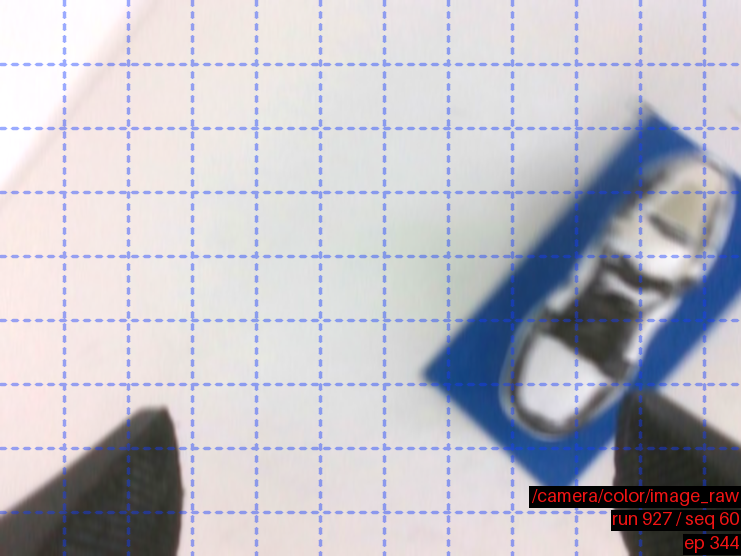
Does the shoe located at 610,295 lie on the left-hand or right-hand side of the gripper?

right

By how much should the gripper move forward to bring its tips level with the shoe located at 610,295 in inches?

8.1

